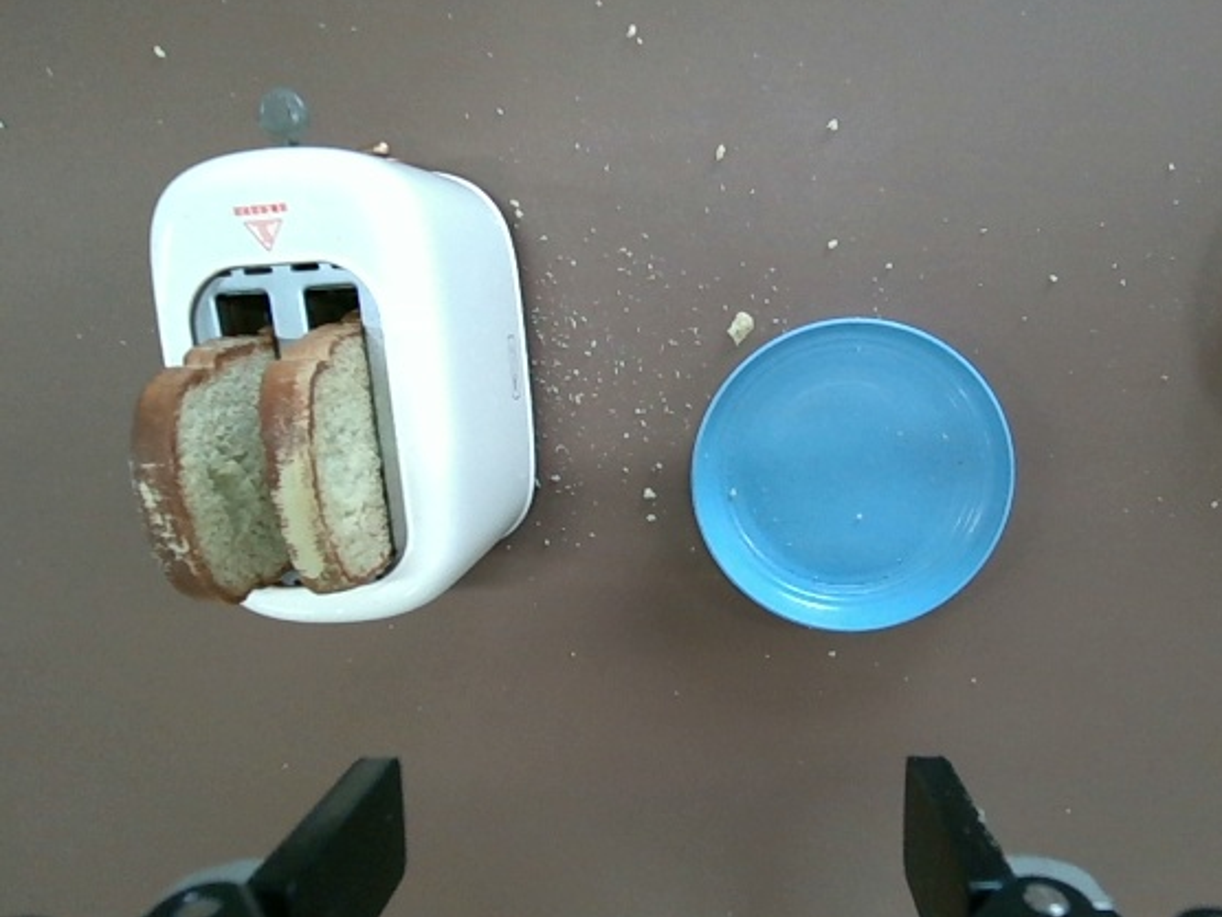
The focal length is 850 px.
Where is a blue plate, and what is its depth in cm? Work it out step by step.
Pixel: (851, 454)
Edge pixels: (693, 474), (1014, 474)
Apparent span = 1014 − 693 = 321 px
Actual span ≈ 19.7 cm
Depth = focal length × actual span / apparent span = 850 × 19.7 / 321 = 52.2 cm
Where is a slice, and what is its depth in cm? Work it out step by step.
Pixel: (198, 443)
Edge pixels: (198, 346), (214, 596)
Apparent span = √((214 − 198)² + (596 − 346)²) = 251 px
Actual span ≈ 10.4 cm
Depth = focal length × actual span / apparent span = 850 × 10.4 / 251 = 35.2 cm
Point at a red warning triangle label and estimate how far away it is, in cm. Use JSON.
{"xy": [267, 229], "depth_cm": 37.0}
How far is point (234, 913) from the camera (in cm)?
10.3
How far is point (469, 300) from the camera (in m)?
0.430
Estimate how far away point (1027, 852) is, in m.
0.599
